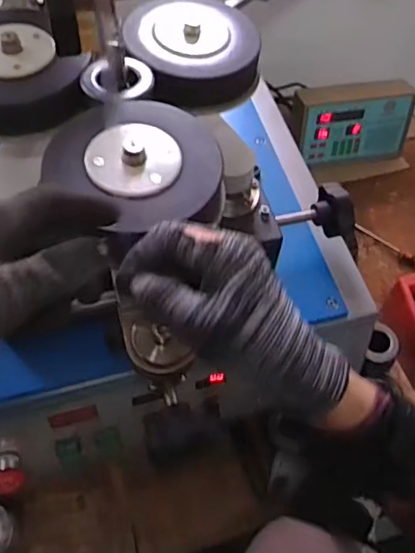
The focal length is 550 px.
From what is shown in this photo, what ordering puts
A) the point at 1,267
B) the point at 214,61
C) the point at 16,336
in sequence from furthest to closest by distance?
the point at 16,336, the point at 214,61, the point at 1,267

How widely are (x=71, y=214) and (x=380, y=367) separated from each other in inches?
20.79

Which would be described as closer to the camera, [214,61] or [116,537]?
[214,61]

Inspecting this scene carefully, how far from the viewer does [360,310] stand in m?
0.62

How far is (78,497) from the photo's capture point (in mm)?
665

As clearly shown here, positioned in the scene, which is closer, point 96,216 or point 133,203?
point 96,216

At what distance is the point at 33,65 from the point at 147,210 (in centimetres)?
18.8

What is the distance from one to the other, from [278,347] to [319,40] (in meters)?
1.01

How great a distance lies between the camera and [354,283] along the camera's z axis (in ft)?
2.09

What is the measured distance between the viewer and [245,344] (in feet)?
0.97

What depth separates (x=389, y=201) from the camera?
983mm

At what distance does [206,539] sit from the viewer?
64.3 centimetres

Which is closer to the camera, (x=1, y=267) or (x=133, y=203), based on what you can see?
(x=1, y=267)

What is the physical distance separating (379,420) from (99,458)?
401 mm

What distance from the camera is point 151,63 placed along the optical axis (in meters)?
0.48

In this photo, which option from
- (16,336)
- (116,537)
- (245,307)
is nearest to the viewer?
(245,307)

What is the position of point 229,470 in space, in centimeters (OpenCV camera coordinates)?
(2.7, 22.1, 66.5)

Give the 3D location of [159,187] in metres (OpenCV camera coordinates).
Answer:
(-0.035, -0.066, 0.398)

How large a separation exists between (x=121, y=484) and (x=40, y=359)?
7.98 inches

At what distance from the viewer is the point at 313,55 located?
113.9 centimetres

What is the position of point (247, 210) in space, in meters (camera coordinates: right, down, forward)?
(0.043, -0.072, 0.586)

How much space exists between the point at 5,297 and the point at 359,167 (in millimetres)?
927

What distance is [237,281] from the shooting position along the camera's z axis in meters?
0.30
